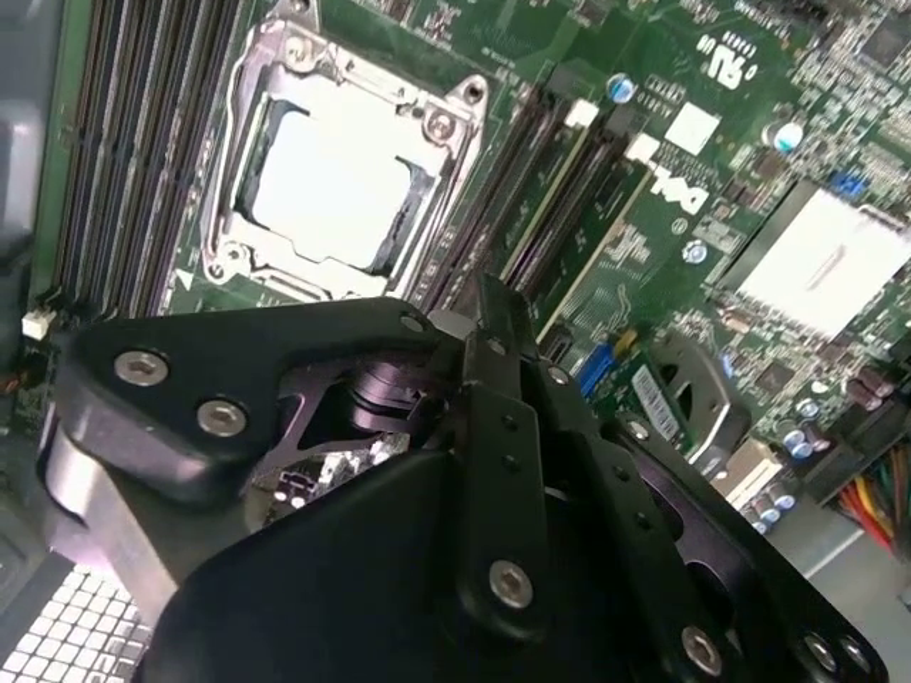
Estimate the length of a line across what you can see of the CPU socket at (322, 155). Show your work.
Physical span ≈ 7.6 cm
Edges: (227, 134), (460, 187)
Span in pixels = √((460 - 227)² + (187 - 134)²) = 239 px
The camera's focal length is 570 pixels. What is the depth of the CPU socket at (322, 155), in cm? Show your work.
Depth = focal length · physical span / span in pixels = 570 · 7.6 / 239 = 18.1 cm
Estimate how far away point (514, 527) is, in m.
0.073
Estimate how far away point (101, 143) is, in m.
0.181
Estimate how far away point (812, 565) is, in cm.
23.6
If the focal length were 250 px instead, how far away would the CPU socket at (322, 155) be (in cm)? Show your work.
Depth = focal length · physical span / span in pixels = 250 · 7.6 / 239 = 7.9 cm
